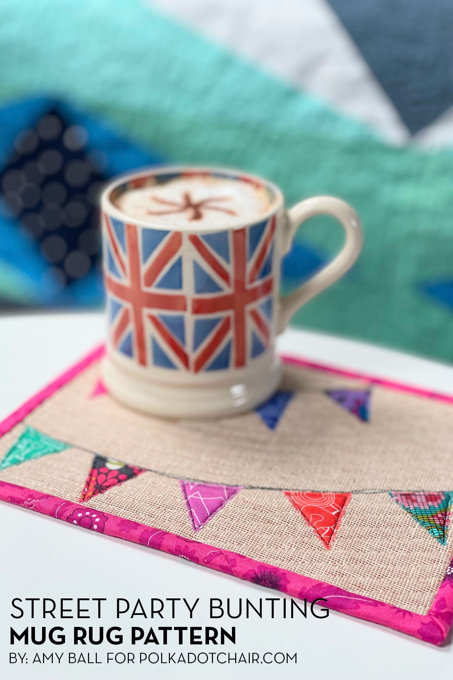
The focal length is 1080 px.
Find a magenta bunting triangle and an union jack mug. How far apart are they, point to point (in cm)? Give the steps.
Magenta bunting triangle: at (205, 500), depth ≈ 44.0 cm
Union jack mug: at (203, 286), depth ≈ 47.0 cm
Difference across the image ≈ 8.9 cm
Depth difference = 47.0 − 44.0 = 3.0 cm
Distance = √(difference across the image² + depth difference²) = √(8.9² + 3.0²) = 9.4 cm
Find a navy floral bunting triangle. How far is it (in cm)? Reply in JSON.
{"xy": [107, 476], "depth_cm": 45.3}
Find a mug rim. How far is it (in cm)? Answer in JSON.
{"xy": [195, 169], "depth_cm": 52.0}
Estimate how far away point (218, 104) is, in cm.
64.3
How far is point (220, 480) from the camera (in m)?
0.453
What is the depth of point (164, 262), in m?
0.465
